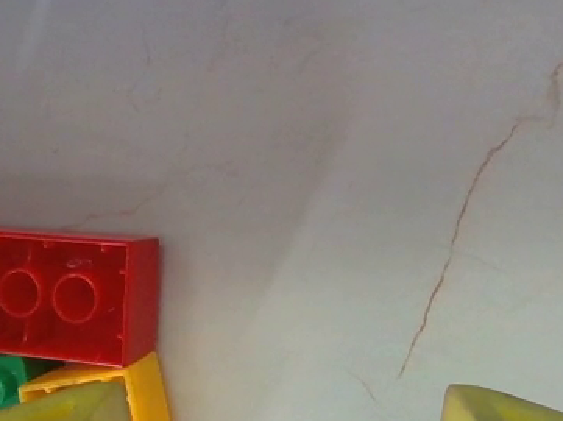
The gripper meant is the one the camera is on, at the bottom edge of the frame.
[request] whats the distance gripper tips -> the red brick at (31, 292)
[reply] The gap is 0.094 metres.
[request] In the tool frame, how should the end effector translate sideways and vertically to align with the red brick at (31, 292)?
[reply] It's 0.066 metres to the left and 0.022 metres down in the gripper's frame.
